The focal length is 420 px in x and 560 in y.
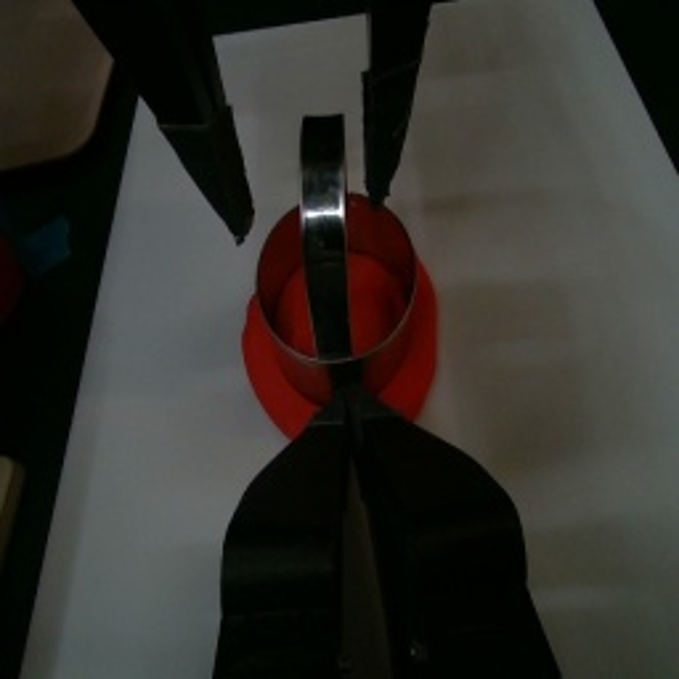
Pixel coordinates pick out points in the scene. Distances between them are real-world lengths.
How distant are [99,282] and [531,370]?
0.596ft

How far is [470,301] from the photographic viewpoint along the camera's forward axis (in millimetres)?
163

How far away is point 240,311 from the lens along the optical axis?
0.170 m

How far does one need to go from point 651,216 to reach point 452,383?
0.348 ft

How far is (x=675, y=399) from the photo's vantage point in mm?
143

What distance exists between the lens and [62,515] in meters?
0.144

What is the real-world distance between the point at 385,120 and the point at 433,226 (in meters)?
0.071

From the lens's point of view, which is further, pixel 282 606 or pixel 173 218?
pixel 173 218

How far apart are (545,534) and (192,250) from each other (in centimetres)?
16.0

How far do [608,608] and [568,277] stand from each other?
0.296 feet

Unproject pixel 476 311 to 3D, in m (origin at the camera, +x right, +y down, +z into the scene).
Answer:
(0.053, -0.008, 0.162)

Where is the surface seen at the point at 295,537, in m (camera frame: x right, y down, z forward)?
(-0.008, 0.026, 0.072)

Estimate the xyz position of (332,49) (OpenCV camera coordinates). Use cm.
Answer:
(-0.4, -12.2, 23.0)

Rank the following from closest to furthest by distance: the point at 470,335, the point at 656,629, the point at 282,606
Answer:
the point at 282,606
the point at 656,629
the point at 470,335

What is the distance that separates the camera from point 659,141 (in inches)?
7.39

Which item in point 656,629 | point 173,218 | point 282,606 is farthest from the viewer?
point 173,218

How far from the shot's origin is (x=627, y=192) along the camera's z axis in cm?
17.8

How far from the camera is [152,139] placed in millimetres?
213

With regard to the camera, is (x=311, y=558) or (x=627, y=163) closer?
(x=311, y=558)

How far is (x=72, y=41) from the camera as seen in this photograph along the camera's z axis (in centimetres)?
25.4

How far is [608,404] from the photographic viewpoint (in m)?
0.144

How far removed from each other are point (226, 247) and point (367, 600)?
0.401 feet

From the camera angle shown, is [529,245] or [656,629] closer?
[656,629]
